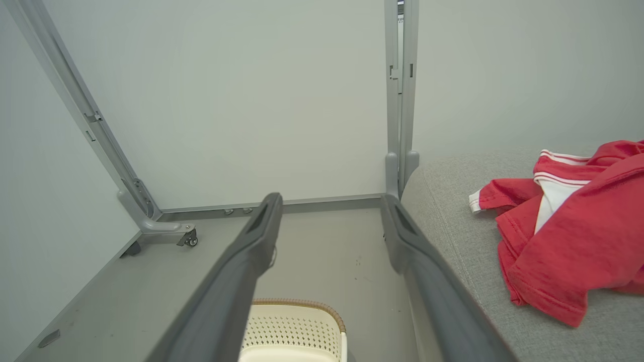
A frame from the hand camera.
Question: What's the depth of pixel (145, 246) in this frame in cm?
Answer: around 96.8 centimetres

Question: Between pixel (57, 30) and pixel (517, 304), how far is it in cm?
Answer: around 122.8 centimetres

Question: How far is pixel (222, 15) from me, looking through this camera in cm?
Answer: around 65.0 centimetres

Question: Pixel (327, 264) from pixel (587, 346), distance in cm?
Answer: around 60.5 centimetres

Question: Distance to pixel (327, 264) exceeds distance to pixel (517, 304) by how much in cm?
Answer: around 51.0 centimetres

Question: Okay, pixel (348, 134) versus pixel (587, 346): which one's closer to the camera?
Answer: pixel (587, 346)

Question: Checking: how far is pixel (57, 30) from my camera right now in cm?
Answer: around 68.6 centimetres

